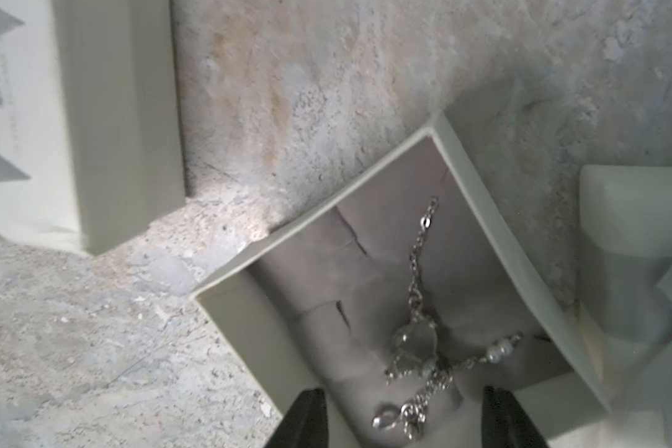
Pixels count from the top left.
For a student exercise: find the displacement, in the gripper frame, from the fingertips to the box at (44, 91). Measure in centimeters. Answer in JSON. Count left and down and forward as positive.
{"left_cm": 7.8, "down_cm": -6.2, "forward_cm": 2.7}

